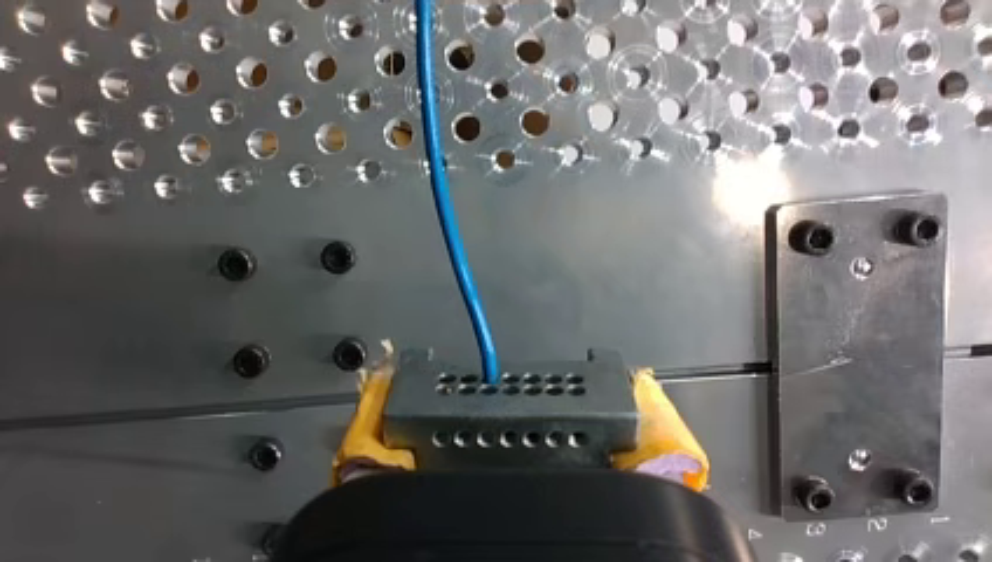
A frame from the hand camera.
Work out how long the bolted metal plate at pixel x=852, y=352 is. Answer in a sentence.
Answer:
Based on the photo, the length of the bolted metal plate at pixel x=852, y=352 is estimated at 10.0 cm.
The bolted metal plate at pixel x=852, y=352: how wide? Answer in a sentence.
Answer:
The bolted metal plate at pixel x=852, y=352 is approximately 5.0 cm in width.
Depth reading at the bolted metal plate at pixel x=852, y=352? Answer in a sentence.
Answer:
The camera is separated from the bolted metal plate at pixel x=852, y=352 by 21.3 cm.
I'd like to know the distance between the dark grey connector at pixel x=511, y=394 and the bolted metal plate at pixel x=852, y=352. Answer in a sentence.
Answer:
As the crow flies, the dark grey connector at pixel x=511, y=394 to the bolted metal plate at pixel x=852, y=352 is 14.3 cm.
